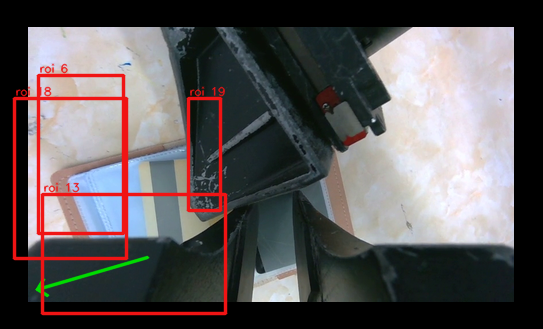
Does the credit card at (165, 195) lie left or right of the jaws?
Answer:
That's left.
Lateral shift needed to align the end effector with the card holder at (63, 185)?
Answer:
Maybe 117 millimetres to the left.
